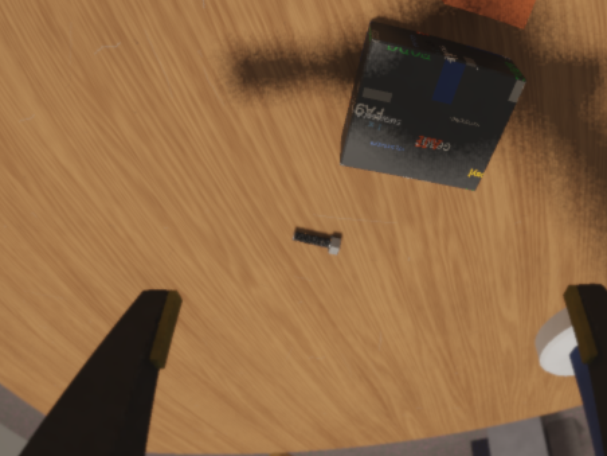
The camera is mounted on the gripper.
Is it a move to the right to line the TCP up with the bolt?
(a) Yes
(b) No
b
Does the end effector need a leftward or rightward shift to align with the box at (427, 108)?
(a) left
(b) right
b
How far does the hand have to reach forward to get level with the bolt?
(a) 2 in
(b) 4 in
b
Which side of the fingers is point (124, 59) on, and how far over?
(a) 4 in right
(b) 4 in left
b
